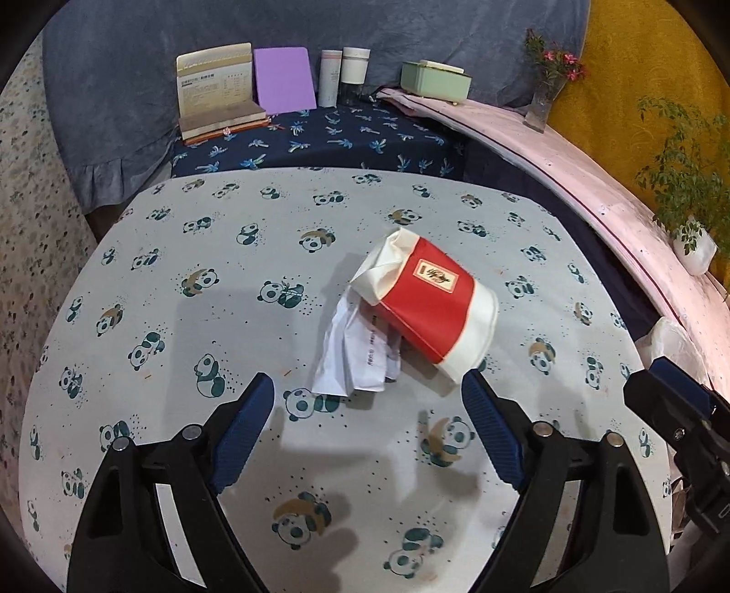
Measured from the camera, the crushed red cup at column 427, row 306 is 6 in away.
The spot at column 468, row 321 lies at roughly 6 in from the camera.
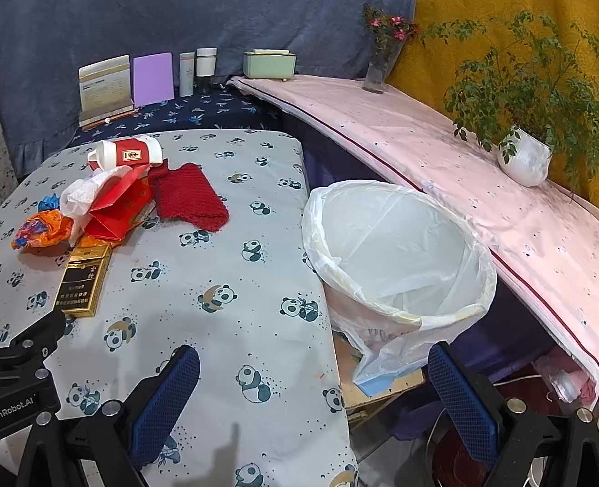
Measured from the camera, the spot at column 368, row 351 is 11 in away.
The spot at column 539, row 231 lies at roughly 15 in from the camera.
